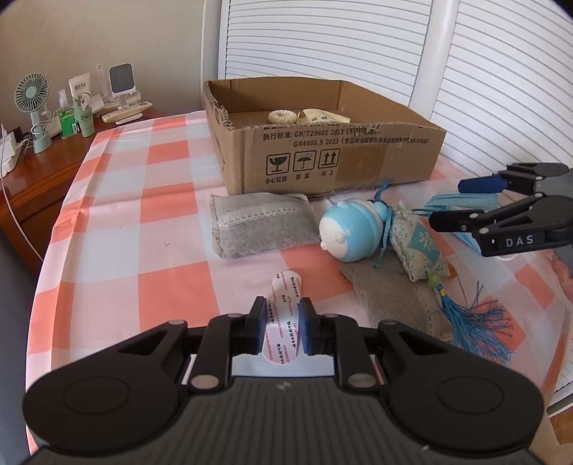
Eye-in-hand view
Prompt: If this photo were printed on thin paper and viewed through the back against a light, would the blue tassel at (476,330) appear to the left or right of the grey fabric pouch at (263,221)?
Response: Left

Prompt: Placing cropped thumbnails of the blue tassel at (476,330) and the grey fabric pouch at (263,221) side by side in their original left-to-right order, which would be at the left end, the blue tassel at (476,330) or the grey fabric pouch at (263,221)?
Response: The grey fabric pouch

